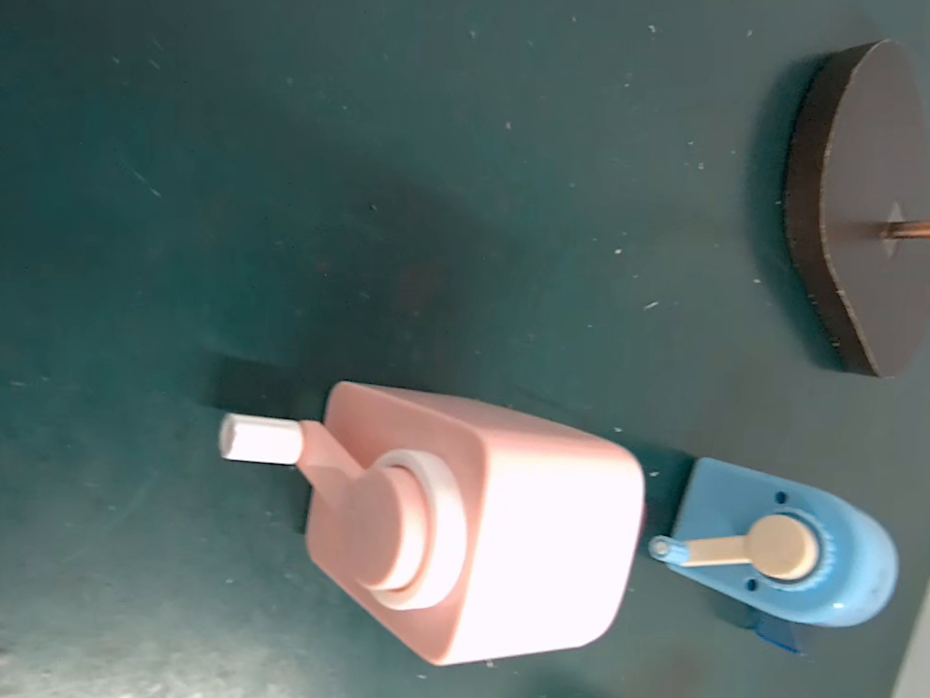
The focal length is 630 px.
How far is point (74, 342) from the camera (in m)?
0.153
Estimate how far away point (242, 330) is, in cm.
17.6
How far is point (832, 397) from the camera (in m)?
0.404
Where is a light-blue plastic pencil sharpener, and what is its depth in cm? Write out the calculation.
Position in the image: (767, 539)
Endpoints: (752, 606), (809, 487)
Apparent size = sqrt((809 - 752)**2 + (606 - 487)**2) = 132 px
Physical size ~ 5.6 cm
Distance from the camera = focal length * physical size / apparent size = 630 * 5.6 / 132 = 26.7 cm
